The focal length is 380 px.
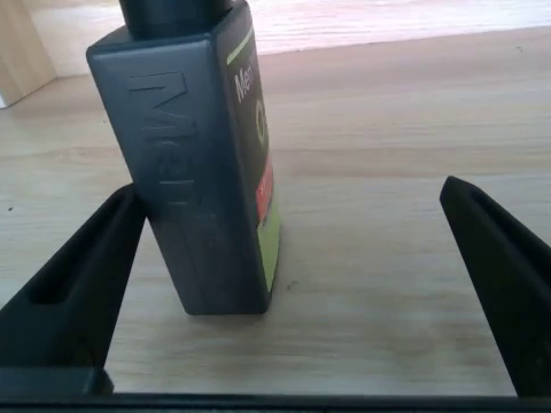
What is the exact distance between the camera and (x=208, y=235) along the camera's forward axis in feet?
0.398

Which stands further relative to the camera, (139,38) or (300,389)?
(300,389)

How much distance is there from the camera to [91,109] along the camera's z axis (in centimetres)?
37.0

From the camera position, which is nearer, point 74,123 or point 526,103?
point 526,103

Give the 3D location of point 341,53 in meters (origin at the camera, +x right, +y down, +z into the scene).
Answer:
(0.073, -0.169, 0.414)

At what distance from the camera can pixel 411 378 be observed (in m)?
0.117

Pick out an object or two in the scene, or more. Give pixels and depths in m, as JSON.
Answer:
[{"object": "bottle", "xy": [192, 172], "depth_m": 0.107}]

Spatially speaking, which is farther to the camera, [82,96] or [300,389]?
[82,96]

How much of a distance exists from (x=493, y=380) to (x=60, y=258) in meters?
0.126

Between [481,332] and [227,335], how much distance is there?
8.8cm

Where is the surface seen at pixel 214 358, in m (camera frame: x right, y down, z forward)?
(-0.022, 0.053, 0.130)

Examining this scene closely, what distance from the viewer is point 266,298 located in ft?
0.469

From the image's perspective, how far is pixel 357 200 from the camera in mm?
198

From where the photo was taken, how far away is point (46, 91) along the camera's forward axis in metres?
0.446

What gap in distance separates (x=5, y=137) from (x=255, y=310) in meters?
0.326

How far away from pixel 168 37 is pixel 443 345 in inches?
4.91

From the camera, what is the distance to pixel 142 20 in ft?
0.307

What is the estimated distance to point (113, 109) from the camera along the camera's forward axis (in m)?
0.098
